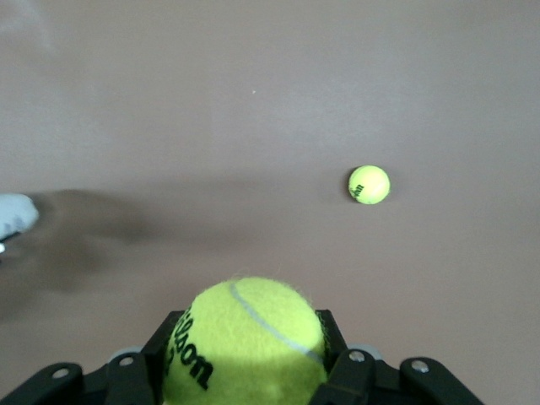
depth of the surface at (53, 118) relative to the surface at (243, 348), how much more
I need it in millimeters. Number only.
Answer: 478
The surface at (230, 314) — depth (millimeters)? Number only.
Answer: 120
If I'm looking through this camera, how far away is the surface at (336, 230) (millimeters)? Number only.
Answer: 619
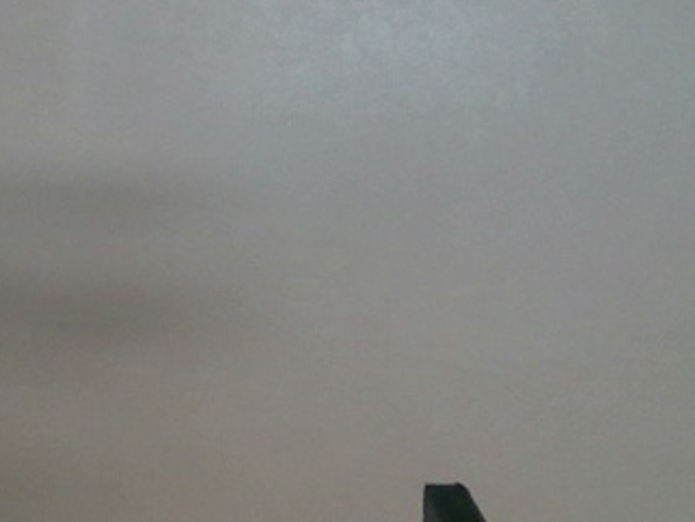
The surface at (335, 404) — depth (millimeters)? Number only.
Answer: 651
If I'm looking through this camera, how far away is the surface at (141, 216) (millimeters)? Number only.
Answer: 599
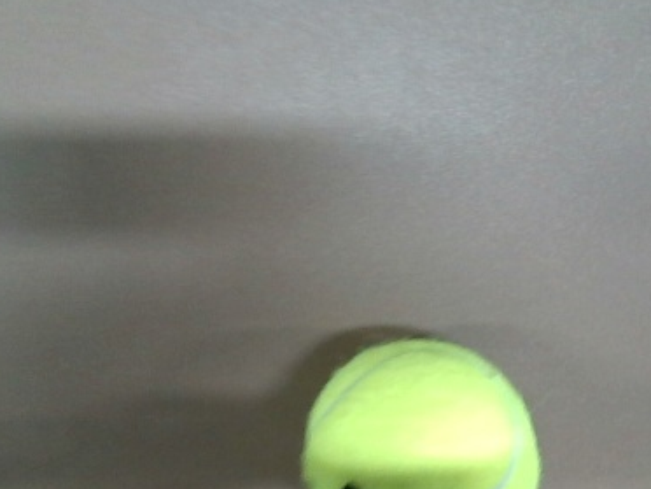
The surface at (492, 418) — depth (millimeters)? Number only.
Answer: 179
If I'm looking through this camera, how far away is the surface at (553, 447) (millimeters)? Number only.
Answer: 230
